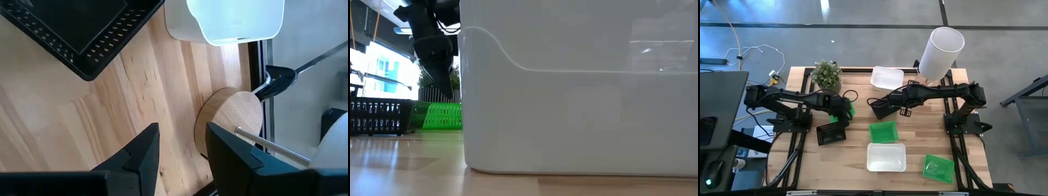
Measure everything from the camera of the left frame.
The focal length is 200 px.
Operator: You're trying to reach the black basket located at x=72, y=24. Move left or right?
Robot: Left, as far as I can tell.
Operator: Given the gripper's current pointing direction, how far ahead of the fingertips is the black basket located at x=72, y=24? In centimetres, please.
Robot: Still 12.8 centimetres.
